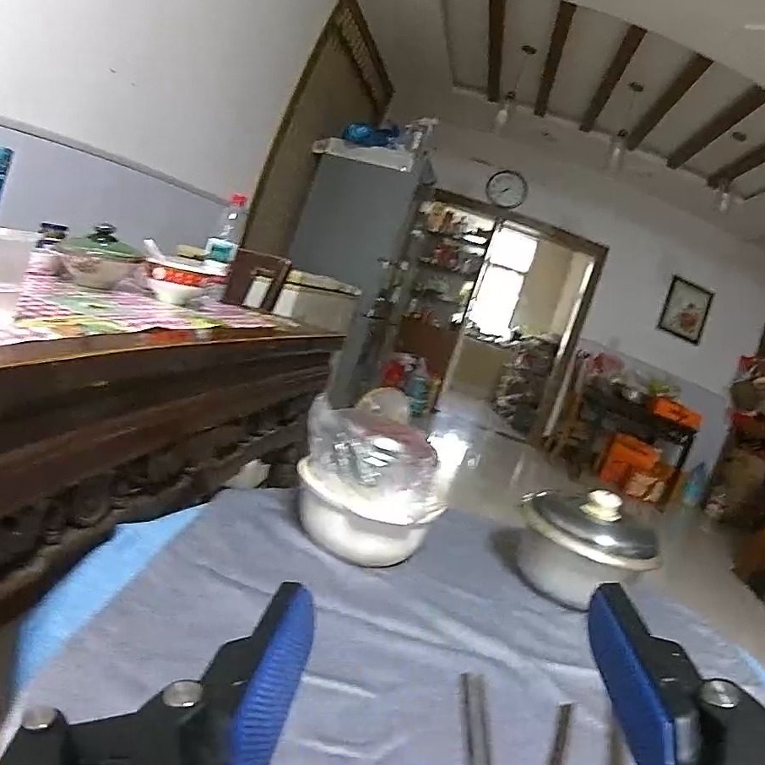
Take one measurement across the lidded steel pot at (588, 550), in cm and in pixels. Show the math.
Physical size ≈ 20.1 cm
Opposite edges: (515, 552), (659, 547)
Size in the image = √((659 − 515)² + (552 − 547)²) = 144 px
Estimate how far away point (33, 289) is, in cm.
49.4
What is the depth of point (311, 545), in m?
0.607
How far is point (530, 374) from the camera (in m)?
5.203
